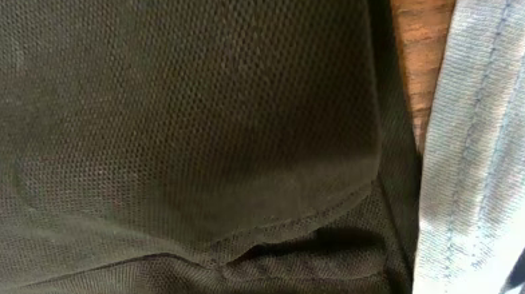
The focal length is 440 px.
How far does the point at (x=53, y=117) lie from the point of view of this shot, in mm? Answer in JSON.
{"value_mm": 99}
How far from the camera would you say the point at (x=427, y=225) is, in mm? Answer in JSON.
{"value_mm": 106}
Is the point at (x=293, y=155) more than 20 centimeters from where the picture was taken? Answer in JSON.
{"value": false}
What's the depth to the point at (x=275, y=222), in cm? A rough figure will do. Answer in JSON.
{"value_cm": 11}
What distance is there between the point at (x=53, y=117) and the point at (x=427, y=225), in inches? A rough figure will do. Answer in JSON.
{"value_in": 4}
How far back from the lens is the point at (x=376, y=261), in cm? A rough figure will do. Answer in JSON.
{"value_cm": 12}
